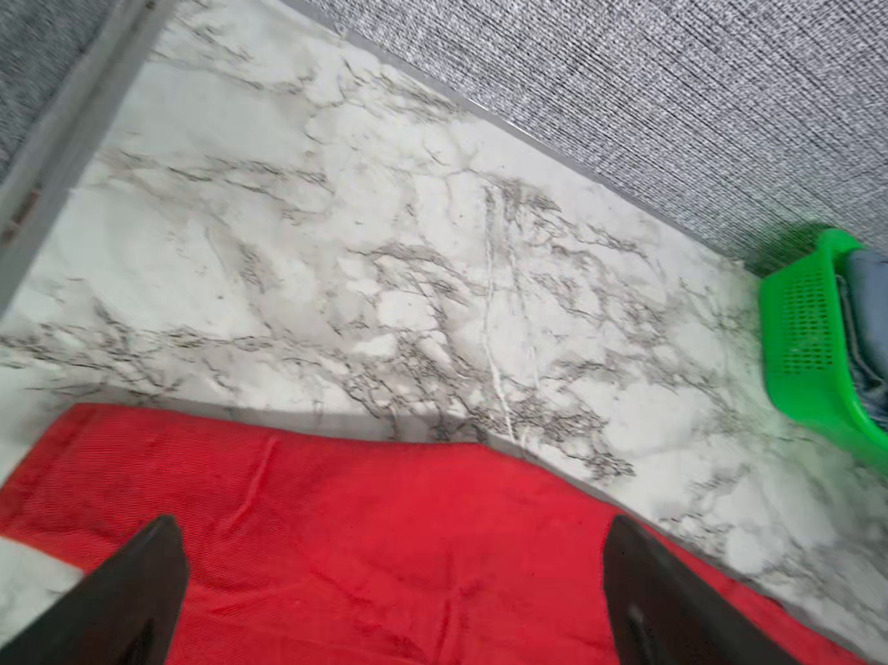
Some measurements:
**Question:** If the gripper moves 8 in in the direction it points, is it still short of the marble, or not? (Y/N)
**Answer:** Y

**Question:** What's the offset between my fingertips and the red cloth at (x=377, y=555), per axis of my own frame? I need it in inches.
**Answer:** Should be 0.2 in left, 7.8 in down and 5.0 in forward.

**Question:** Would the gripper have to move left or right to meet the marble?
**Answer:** Left, no doubt.

